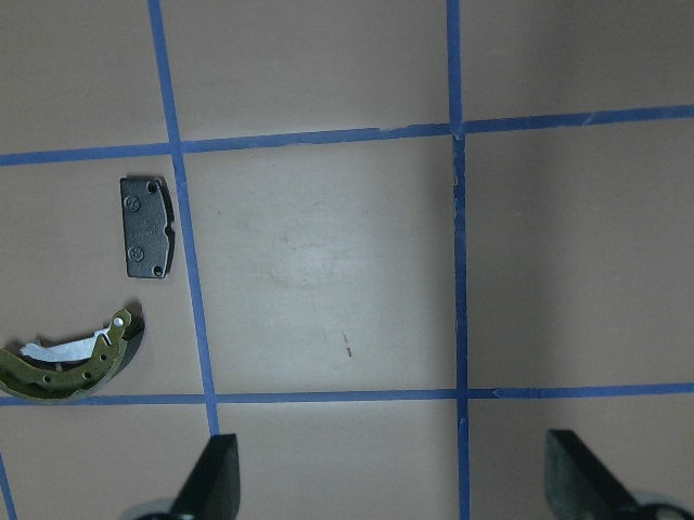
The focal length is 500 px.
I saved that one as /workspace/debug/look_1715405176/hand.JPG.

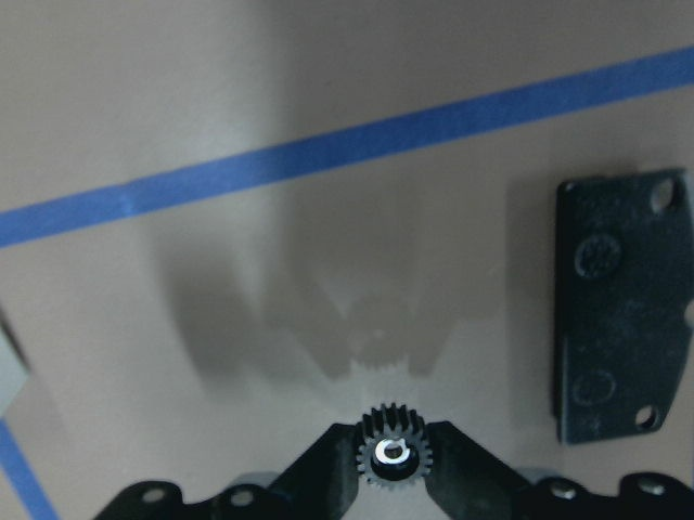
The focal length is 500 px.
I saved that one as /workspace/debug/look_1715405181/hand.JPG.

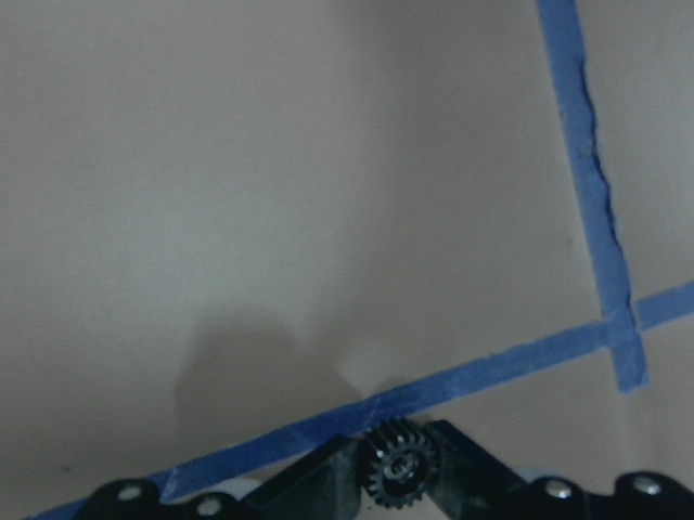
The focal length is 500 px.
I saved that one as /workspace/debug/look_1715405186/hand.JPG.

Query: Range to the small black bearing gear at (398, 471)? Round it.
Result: 13 cm
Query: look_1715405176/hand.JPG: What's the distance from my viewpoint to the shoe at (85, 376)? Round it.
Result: 47 cm
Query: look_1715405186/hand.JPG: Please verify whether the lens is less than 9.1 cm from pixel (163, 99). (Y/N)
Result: N
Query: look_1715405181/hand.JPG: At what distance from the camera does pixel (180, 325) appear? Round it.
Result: 16 cm
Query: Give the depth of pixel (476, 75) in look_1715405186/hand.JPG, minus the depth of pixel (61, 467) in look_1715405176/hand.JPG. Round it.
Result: -39 cm
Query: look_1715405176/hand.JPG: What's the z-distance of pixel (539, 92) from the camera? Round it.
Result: 40 cm
